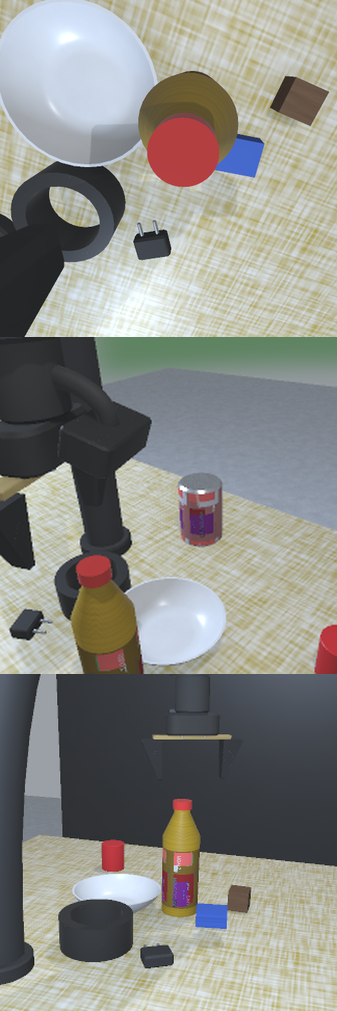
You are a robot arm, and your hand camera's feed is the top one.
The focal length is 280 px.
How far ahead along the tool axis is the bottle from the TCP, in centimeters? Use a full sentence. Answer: For the fingertips to be even with the bottle, the arm must advance 3.8 cm.
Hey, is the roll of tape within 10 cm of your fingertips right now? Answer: No
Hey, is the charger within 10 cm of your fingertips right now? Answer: No
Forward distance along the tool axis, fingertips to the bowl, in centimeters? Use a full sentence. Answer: Ignoring sideways offset, the bowl is ahead of the fingertips along the gripper's axis by 22.2 cm.
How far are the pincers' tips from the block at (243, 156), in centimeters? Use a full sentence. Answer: The block at (243, 156) lies roughly 21.1 cm from the fingertips.
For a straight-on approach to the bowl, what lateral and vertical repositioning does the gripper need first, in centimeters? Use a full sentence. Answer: To aim the arm at the bowl, jog it 13.5 cm to the left and 3.5 cm up.
